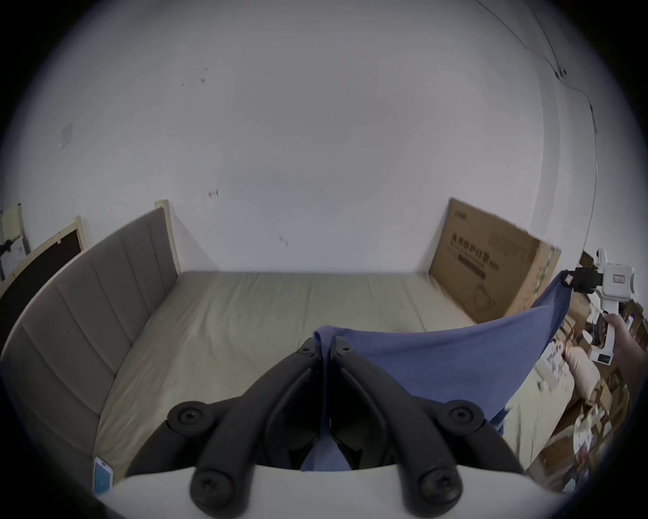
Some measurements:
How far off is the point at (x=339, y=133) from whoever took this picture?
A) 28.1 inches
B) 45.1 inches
A
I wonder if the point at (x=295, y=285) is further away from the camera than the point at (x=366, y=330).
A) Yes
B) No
A
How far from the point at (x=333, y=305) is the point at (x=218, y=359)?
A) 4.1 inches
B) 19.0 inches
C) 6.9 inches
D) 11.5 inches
B
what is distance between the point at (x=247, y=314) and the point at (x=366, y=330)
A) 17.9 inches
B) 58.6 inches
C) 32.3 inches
A
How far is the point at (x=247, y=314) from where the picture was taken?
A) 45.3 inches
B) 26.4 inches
B
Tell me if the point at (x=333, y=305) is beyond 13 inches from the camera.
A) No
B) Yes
B
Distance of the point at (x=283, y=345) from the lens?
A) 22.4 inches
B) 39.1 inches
A
